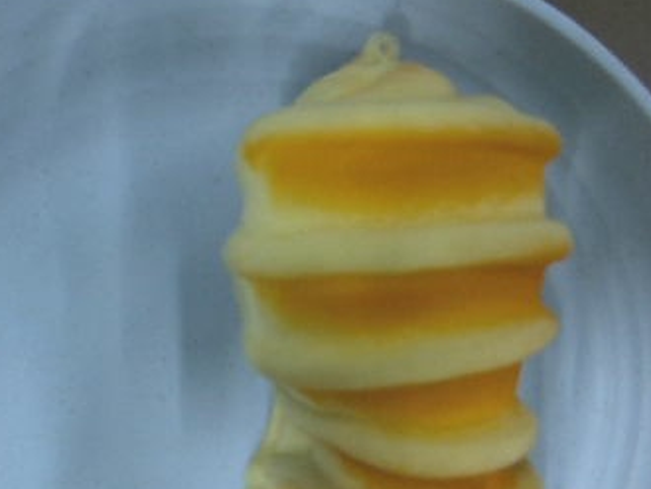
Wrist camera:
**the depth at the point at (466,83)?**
approx. 18.3cm

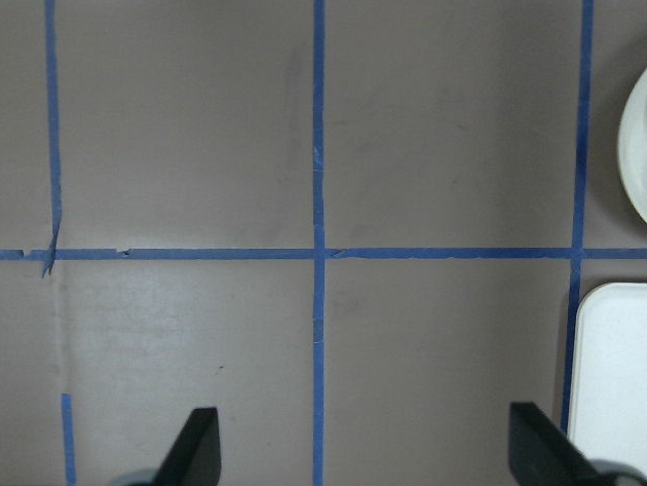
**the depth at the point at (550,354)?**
approx. 45.0cm

